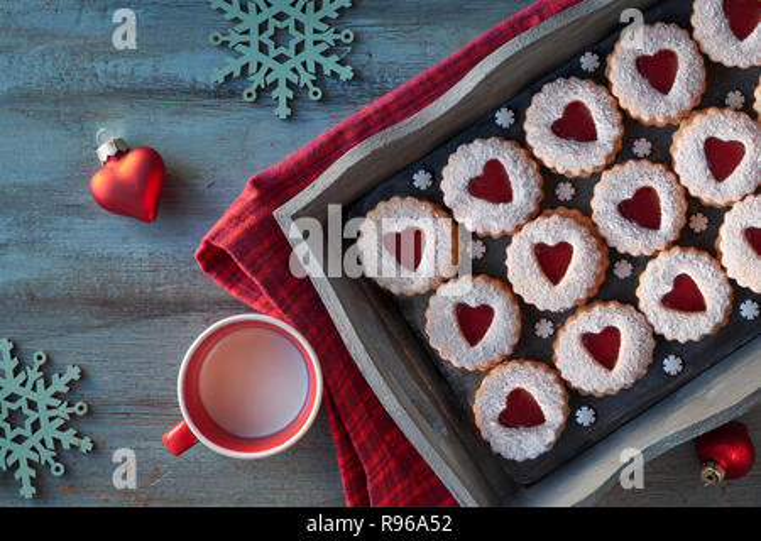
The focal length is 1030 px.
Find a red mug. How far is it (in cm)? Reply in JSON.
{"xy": [207, 409], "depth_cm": 60.1}
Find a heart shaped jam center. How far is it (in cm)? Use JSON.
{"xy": [492, 183], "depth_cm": 60.8}
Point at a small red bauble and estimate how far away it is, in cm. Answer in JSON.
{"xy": [129, 180], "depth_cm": 61.6}
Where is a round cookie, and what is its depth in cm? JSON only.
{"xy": [656, 73], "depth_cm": 60.3}
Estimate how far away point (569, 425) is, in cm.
61.6
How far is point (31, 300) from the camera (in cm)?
64.5
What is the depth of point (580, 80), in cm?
60.4
